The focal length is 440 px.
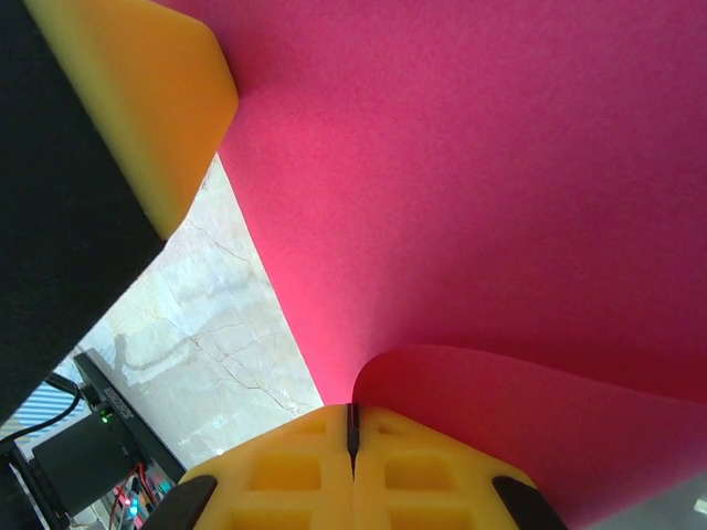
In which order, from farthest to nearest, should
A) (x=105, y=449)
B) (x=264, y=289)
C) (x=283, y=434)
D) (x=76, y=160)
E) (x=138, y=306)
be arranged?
(x=105, y=449)
(x=138, y=306)
(x=264, y=289)
(x=283, y=434)
(x=76, y=160)

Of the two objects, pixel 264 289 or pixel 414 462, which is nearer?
pixel 414 462

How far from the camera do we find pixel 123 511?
1.240 ft

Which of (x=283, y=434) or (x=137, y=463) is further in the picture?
(x=137, y=463)

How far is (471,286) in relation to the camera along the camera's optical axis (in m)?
0.07

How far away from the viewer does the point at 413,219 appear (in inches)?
2.68

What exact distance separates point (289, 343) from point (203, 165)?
0.06m

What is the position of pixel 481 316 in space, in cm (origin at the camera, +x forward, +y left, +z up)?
(6.6, -2.0, -0.8)

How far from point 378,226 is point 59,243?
4.6cm

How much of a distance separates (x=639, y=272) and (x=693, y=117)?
0.055 ft

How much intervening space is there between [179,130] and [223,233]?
53mm

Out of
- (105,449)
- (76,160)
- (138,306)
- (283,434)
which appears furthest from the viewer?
(105,449)

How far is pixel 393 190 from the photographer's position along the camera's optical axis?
0.225 ft

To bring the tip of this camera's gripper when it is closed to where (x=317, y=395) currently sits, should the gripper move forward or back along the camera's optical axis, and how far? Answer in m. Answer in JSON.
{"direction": "forward", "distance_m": 0.023}

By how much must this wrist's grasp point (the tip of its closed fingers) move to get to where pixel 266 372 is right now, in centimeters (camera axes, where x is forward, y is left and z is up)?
(4.0, 2.6, 0.3)

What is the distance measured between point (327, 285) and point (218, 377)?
3.75 inches

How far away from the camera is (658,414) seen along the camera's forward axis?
0.05 m

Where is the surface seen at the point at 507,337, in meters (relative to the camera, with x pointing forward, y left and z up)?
(0.064, -0.024, -0.011)

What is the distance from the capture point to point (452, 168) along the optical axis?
0.06m

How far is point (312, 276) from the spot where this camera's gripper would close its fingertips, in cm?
3.4

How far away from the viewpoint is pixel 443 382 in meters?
0.07

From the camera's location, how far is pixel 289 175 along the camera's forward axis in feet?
0.28

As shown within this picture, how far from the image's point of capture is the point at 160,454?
1.039 feet

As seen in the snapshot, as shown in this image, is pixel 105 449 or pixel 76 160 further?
pixel 105 449

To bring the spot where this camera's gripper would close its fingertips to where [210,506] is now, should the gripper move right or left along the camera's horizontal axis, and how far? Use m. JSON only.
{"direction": "left", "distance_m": 0.019}

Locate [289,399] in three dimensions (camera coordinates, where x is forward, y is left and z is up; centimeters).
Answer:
(12.9, 1.7, -3.9)
